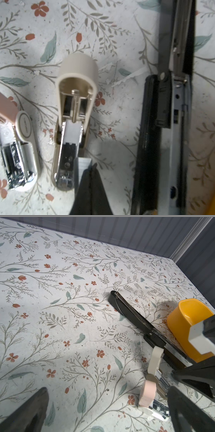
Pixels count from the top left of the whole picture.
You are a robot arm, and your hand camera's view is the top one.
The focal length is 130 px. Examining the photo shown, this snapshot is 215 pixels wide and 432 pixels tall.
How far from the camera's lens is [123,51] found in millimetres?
137

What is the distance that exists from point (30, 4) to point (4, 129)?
118 mm

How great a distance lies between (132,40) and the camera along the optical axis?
139mm

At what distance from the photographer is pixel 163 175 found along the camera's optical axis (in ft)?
0.371

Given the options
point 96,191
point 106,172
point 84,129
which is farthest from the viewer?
point 106,172

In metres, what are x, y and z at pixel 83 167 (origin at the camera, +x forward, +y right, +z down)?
(0.089, -0.017, 0.039)

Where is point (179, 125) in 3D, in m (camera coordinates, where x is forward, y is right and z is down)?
(0.112, 0.056, 0.013)

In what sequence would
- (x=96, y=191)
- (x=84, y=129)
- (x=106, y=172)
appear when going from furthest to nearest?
(x=106, y=172)
(x=84, y=129)
(x=96, y=191)

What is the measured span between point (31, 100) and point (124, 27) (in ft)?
0.391

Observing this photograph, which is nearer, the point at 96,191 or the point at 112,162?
the point at 96,191

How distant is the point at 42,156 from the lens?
121mm

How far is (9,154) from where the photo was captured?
0.101m

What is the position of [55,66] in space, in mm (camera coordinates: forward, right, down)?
(124, -53, -39)

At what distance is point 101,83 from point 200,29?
0.123 metres

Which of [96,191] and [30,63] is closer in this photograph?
[96,191]

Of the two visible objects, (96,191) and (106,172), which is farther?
(106,172)

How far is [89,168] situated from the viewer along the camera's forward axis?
0.293ft

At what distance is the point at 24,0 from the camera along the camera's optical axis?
0.392ft

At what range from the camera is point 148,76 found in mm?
137

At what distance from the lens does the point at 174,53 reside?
11.6 cm

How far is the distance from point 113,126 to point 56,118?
0.190ft

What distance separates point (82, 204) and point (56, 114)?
0.081 metres

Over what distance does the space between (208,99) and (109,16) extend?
13.2cm
